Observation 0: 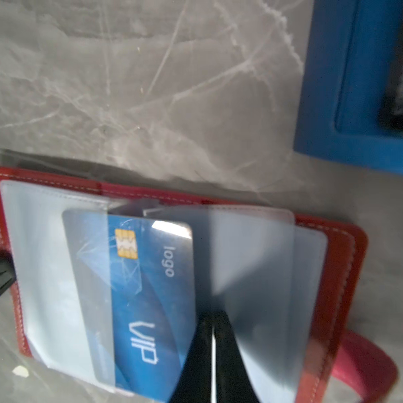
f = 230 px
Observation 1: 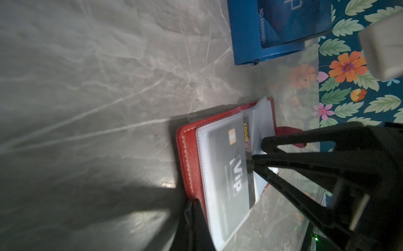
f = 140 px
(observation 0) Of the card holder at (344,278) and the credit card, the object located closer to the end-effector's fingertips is the credit card.
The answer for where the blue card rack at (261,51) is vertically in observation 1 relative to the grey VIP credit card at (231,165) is up.
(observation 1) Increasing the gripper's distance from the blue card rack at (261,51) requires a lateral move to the left.
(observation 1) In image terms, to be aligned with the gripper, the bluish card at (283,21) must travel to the left.
